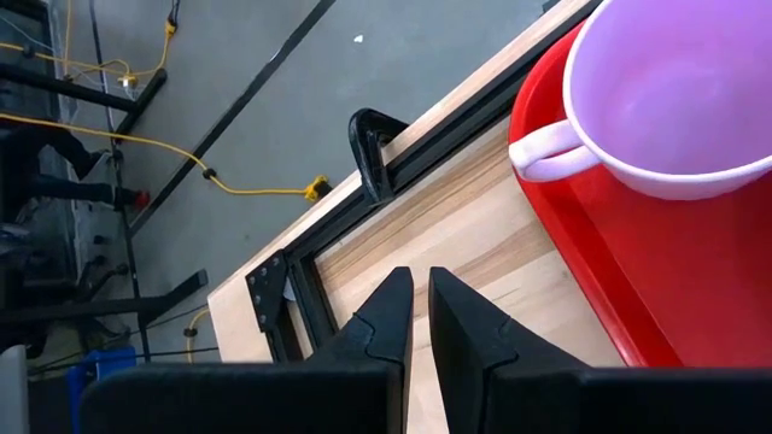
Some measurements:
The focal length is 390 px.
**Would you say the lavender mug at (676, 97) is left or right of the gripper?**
right

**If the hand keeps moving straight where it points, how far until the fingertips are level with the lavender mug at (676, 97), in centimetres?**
12.1 cm forward.

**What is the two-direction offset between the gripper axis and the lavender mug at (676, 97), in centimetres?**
14.3 cm right / 4.7 cm up.

